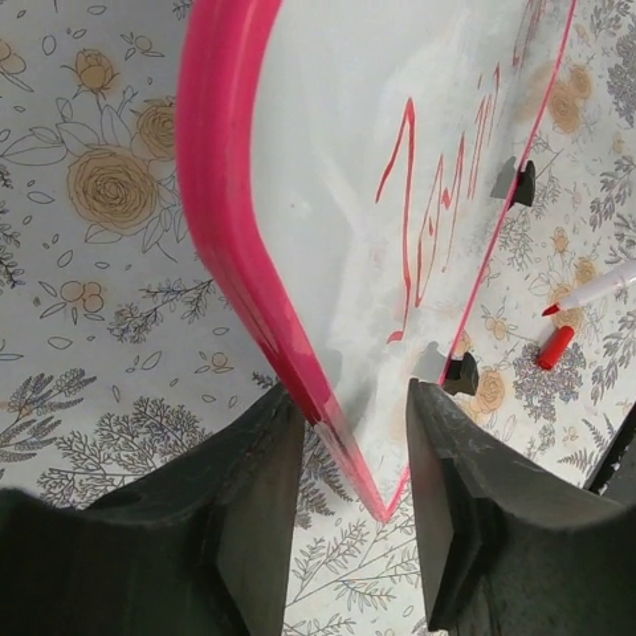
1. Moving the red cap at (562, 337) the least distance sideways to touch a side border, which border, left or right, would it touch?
right
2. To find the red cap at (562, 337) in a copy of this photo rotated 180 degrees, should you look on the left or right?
left
